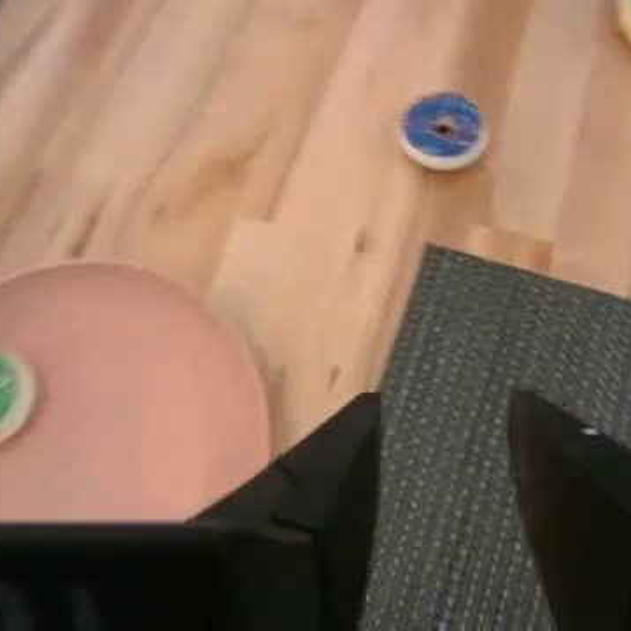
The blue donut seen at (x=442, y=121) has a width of 4.6 cm.
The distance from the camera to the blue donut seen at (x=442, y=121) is 32.2 cm.
